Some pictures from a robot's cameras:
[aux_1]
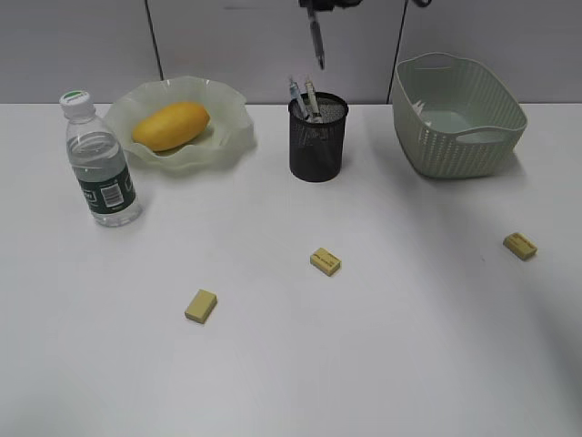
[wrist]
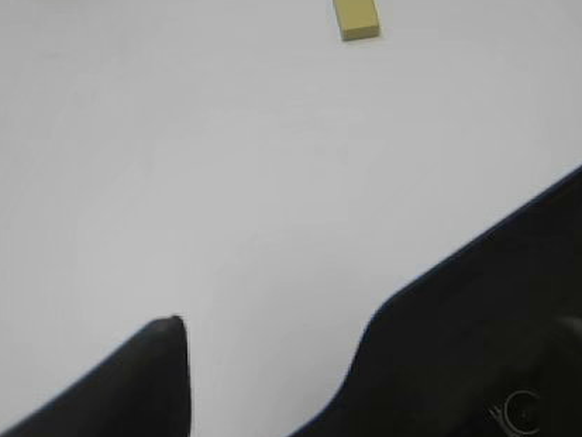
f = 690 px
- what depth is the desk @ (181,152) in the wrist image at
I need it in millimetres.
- 357 mm
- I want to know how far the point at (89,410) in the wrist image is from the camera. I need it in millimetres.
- 90 mm
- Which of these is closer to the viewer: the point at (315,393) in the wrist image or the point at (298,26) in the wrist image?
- The point at (315,393) in the wrist image
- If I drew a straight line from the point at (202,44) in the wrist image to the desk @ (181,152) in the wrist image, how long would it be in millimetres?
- 66 mm
